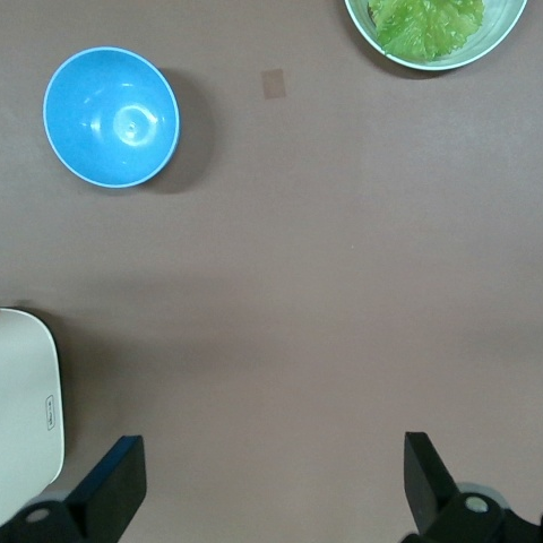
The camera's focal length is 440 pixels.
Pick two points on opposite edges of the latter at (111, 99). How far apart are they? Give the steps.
Real size ≈ 13.6 cm
Edges: (111, 48), (111, 187)
Size in the image = 187 − 48 = 139 px
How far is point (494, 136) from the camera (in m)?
0.492
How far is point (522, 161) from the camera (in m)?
0.497
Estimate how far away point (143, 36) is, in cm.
47.2
